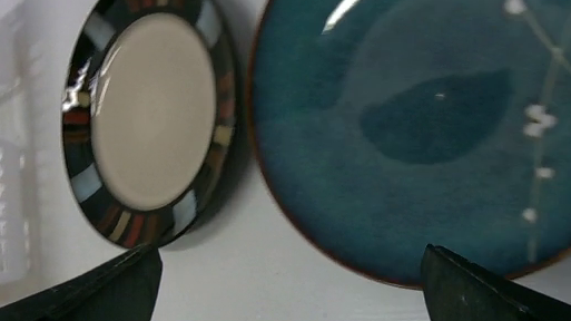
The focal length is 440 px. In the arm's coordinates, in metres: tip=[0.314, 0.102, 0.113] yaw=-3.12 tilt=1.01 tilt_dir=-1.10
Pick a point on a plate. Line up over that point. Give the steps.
Plate: pixel (449, 88)
Going straight down, the gripper lands at: (397, 235)
Gap right in the image ~ 0.026 m
Gap up in the image ~ 0.074 m
Image right, in the arm's axes = (cos(yaw), sin(yaw)) = (cos(-3.12), sin(-3.12)) = (-1.000, -0.022)
Image up, in the arm's axes = (-sin(yaw), cos(yaw)) = (0.022, -1.000)
Move = gap right * image right + gap up * image up = 0.026 * (-1.000, -0.022) + 0.074 * (0.022, -1.000) = (-0.024, -0.075) m
Goal = tip + move = (0.314, 0.102) + (-0.024, -0.075) = (0.290, 0.027) m
Distance to move = sqrt((-0.024)**2 + (-0.075)**2) = 0.079 m
Already lined up (within 0.02 m)? 0.079 >= 0.02, so no
